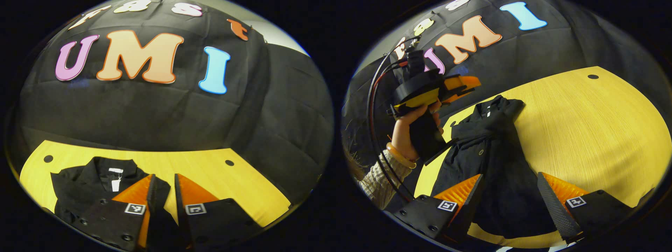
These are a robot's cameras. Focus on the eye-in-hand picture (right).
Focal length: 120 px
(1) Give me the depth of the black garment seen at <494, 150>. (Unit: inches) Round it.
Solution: 12 in
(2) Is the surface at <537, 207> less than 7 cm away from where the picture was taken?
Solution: no
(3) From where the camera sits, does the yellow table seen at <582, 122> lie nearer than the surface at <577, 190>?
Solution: no
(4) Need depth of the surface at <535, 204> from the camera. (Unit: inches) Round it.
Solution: 6 in
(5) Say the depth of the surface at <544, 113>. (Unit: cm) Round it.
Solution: 34 cm
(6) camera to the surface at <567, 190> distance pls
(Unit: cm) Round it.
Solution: 8 cm
